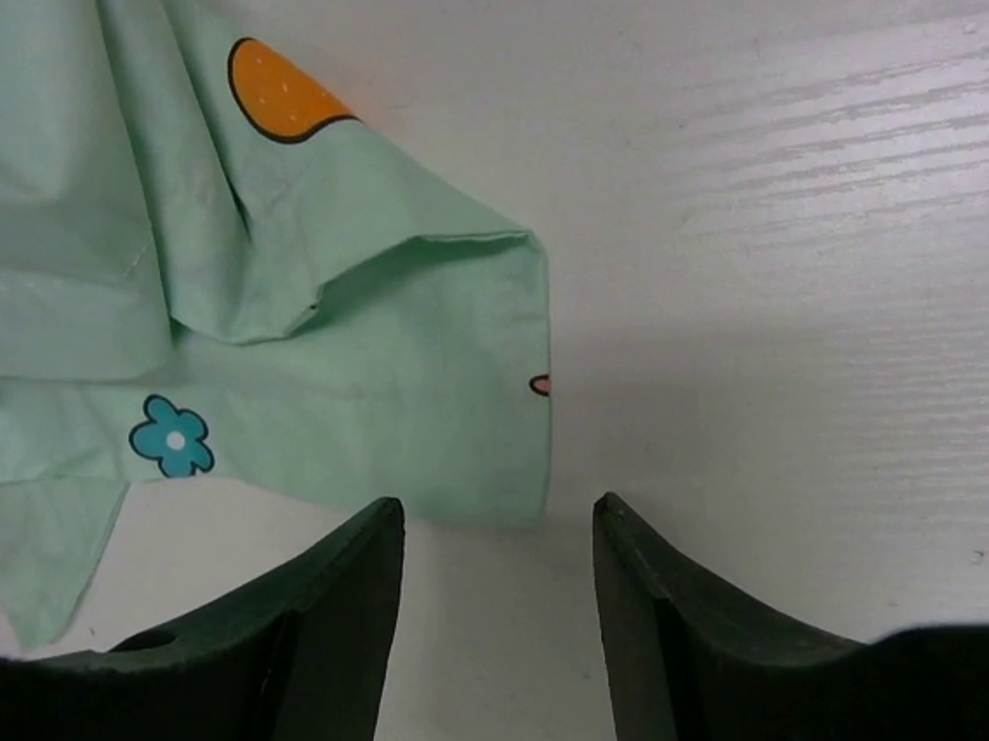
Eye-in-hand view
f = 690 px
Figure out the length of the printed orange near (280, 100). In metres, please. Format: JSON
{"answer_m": 0.024}

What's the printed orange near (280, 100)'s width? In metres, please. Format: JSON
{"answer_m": 0.016}

